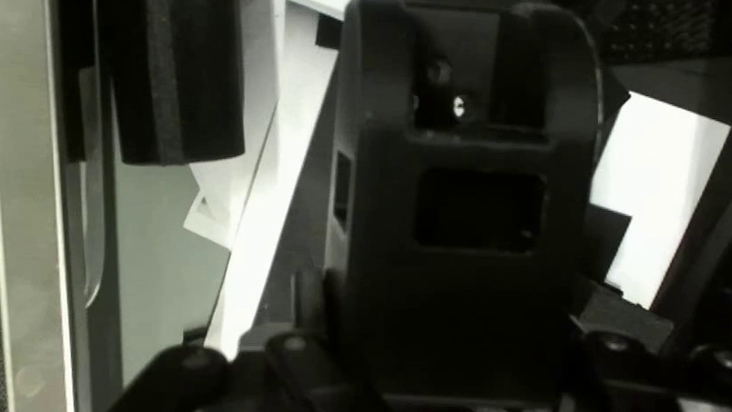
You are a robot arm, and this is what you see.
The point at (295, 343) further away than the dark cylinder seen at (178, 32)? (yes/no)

No

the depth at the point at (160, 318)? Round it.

Its depth is about 24 cm.

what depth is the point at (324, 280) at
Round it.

It's about 15 cm away.

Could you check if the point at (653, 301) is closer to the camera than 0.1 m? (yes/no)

No

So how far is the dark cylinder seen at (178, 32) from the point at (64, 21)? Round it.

Roughly 3 cm.

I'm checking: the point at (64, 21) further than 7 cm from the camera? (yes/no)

Yes

